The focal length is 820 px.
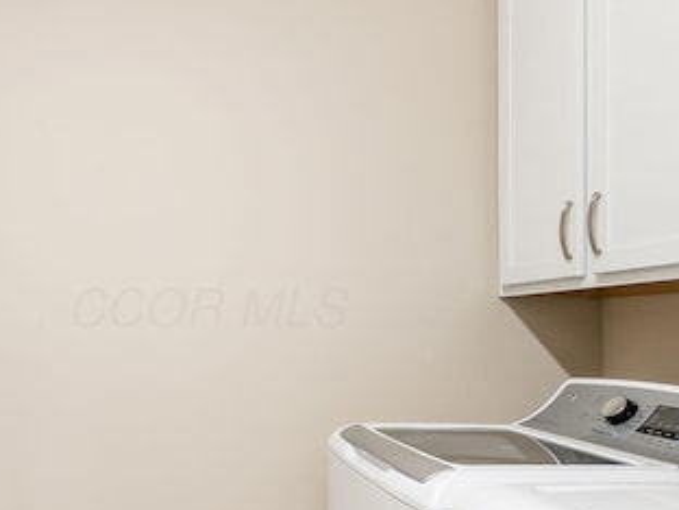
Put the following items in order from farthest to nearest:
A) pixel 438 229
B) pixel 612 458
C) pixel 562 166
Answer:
pixel 438 229 > pixel 562 166 > pixel 612 458

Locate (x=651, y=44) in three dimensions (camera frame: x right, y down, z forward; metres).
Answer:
(0.55, -0.38, 1.62)

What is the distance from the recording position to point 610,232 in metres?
1.75

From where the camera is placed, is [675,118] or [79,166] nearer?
[675,118]

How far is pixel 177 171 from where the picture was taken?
2185 millimetres

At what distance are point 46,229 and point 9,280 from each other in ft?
0.55

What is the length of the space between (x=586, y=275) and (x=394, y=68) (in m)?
0.81

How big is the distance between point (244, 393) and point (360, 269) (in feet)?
1.51

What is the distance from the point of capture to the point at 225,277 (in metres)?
2.19

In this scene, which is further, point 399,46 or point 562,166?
point 399,46

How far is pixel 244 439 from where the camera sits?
2.17 metres

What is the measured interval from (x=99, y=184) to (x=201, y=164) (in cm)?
28

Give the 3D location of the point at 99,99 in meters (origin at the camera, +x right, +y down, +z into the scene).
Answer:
(-0.65, -0.42, 2.16)

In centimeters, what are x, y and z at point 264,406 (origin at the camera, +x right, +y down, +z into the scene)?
(-20, 41, 219)

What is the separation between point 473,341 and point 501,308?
0.12 metres

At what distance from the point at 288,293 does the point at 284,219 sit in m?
0.20

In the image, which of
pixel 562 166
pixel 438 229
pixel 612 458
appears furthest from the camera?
pixel 438 229

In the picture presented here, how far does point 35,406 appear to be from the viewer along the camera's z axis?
2.07 metres

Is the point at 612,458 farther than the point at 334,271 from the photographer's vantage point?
No

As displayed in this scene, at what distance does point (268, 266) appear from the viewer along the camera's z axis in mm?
2216

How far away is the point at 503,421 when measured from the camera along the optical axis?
2.30m

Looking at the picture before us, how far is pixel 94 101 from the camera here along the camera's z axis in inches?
84.9

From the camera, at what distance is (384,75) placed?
2300 millimetres
